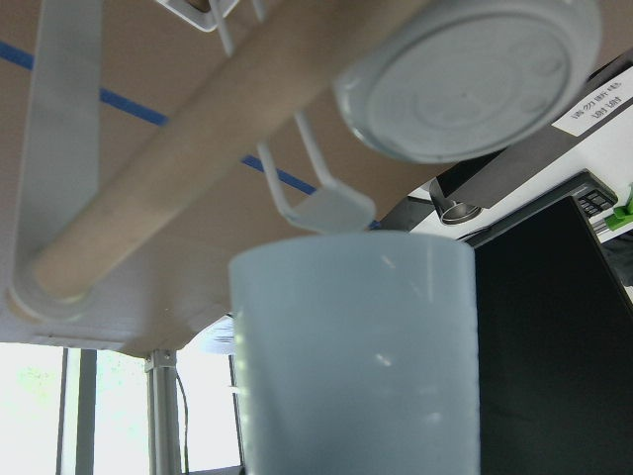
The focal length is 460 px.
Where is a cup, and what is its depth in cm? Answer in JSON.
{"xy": [357, 368], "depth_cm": 9.6}
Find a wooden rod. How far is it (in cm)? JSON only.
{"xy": [291, 56], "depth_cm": 6.5}
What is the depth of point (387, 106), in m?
0.101
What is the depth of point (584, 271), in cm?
40.3
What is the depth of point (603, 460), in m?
0.359
